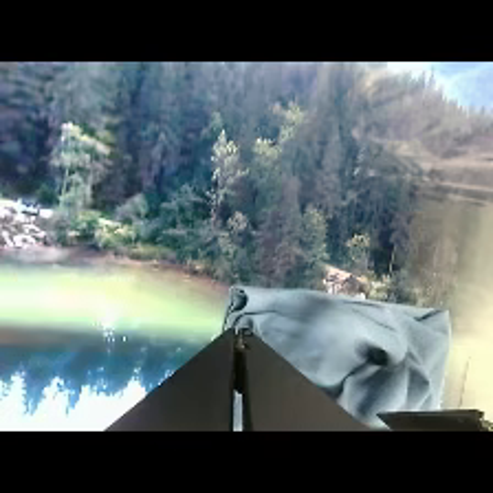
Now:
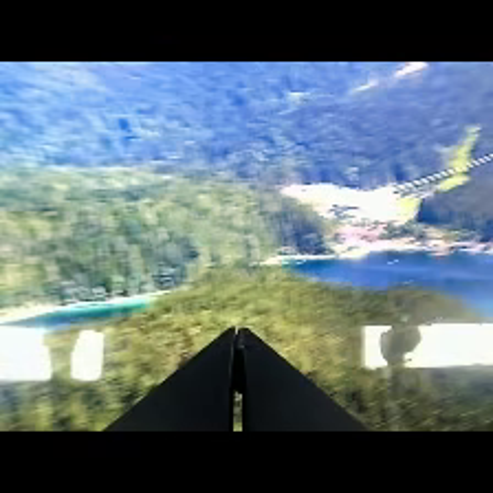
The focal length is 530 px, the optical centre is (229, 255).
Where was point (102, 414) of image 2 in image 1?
out of view
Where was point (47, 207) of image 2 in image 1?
out of view
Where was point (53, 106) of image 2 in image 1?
out of view
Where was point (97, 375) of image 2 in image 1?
out of view
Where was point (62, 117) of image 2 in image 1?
out of view
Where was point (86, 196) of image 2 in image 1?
out of view
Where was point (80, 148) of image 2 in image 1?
out of view
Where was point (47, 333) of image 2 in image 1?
out of view
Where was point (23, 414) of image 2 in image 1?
out of view
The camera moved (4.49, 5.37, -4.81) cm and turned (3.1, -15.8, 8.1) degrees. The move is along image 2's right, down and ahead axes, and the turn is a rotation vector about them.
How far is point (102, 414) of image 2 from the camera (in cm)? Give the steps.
In image 1: out of view, so can't triangulate
Depth by eye ≈ 45.4 cm
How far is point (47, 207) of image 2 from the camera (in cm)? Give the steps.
In image 1: out of view, so can't triangulate
Depth by eye ≈ 43.5 cm
